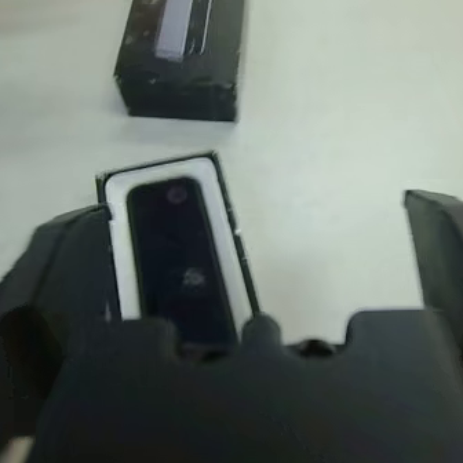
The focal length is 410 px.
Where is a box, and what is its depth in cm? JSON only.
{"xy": [181, 42], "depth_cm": 18.3}
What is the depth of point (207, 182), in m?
0.160
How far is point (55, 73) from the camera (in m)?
0.202
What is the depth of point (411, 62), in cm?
22.2
